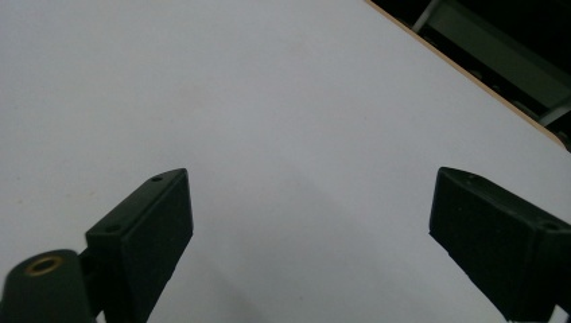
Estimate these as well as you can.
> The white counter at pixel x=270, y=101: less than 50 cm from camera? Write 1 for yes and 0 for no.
1
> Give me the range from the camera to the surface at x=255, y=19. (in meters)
0.286
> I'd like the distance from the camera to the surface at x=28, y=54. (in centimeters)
18.5
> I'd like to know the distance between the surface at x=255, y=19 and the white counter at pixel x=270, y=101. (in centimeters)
10.8
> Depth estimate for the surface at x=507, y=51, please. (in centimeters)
145.7
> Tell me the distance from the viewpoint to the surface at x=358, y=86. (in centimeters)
27.9
